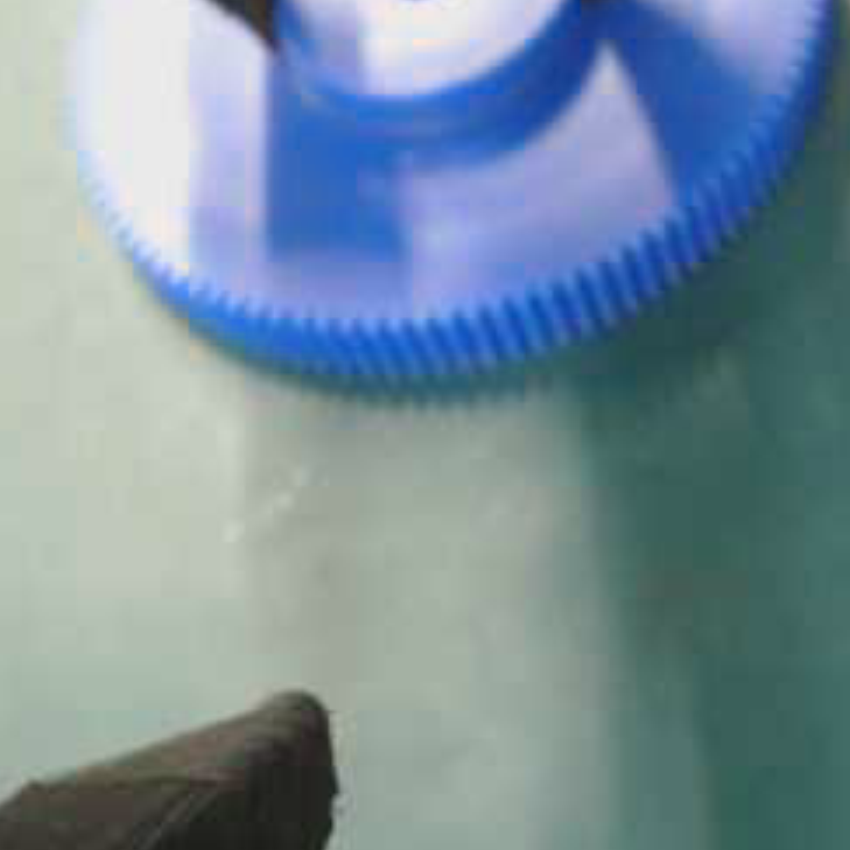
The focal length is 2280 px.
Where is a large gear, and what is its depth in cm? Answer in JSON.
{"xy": [477, 162], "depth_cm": 39.4}
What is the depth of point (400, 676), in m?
0.37
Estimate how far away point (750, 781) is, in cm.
34.7
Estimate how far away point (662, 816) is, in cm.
34.8
